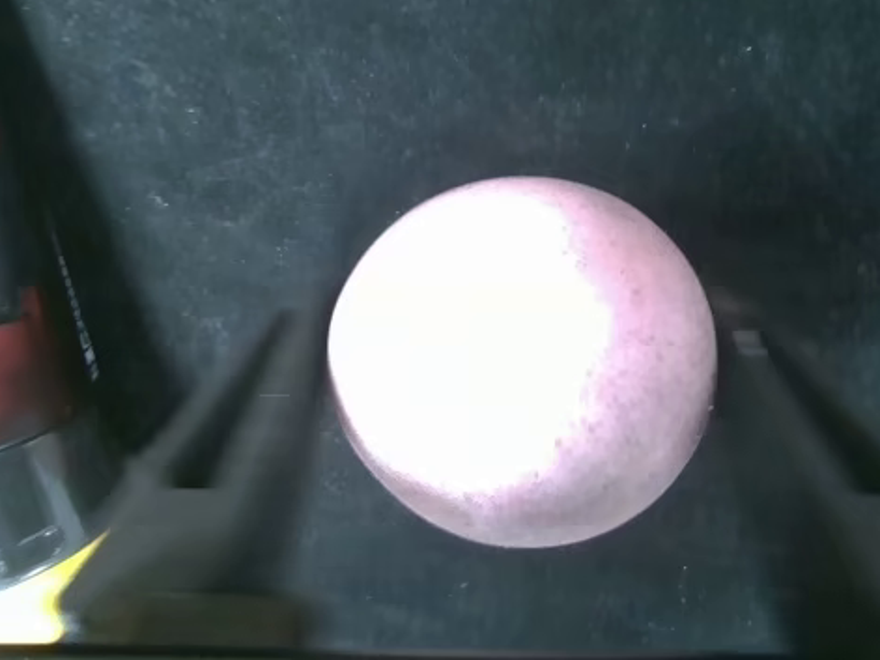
The width of the ball is 6.0 centimeters.
